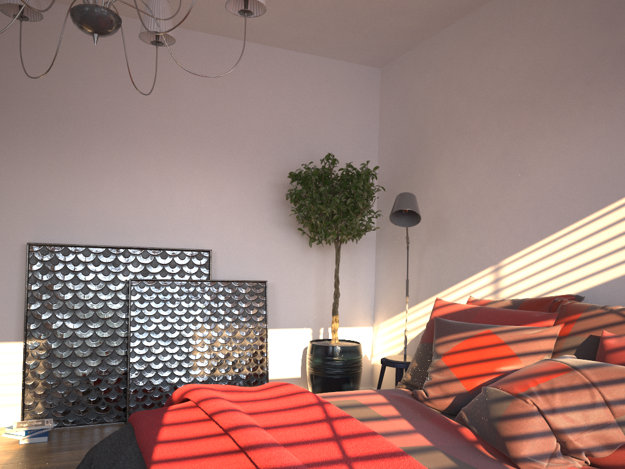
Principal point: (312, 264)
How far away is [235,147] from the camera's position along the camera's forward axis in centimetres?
428

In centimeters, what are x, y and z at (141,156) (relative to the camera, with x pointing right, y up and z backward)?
(-126, 80, -399)

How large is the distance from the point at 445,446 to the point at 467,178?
2285mm

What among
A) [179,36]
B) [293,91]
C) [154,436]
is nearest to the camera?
[154,436]

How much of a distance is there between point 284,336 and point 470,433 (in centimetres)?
258

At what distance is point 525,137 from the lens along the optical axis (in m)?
3.24

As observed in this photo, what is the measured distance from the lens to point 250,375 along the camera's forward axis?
408 cm

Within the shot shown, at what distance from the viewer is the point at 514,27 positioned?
335 cm

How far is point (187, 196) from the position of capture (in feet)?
13.5

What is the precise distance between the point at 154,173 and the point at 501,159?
245cm

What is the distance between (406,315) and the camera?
3.92m

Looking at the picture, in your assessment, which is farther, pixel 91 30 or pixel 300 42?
pixel 300 42

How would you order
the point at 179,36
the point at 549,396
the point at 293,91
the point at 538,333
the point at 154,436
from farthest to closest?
the point at 293,91 > the point at 179,36 > the point at 538,333 > the point at 154,436 > the point at 549,396

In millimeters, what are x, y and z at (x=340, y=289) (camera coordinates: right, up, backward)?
(240, -215, -4665)

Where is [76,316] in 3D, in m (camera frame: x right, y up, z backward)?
(-1.62, -0.36, -3.72)

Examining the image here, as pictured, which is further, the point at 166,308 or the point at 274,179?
the point at 274,179

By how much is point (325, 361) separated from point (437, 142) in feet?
6.01

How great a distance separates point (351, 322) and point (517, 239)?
5.97ft

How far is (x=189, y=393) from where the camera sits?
2.17 metres

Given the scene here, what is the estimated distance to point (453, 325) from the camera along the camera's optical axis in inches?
106

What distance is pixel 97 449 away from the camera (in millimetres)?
2216

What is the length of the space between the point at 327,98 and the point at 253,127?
0.73 metres

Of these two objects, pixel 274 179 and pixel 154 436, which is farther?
pixel 274 179
